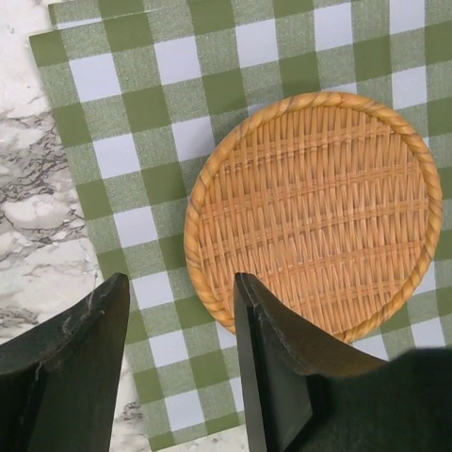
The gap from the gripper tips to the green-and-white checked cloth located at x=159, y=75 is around 15.1 centimeters.
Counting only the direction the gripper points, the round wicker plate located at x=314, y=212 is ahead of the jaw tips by 10.6 centimeters.
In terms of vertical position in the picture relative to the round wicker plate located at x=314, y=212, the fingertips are further down.
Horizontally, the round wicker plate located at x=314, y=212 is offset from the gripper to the right.
